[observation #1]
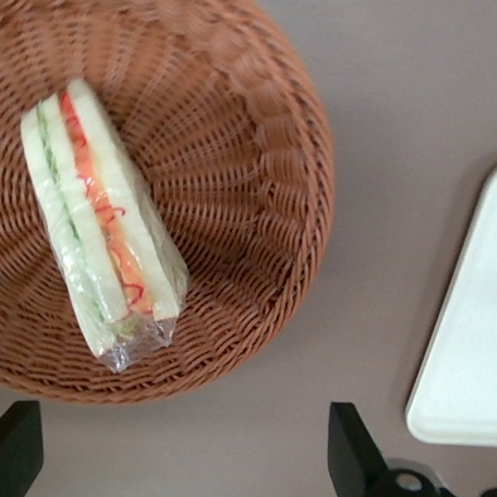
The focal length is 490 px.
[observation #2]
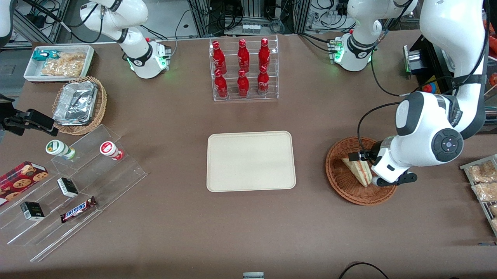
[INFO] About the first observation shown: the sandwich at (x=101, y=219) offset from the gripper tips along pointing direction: 9.9 centimetres
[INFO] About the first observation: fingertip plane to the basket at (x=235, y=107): 16.8 centimetres
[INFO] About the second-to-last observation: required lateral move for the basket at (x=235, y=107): right
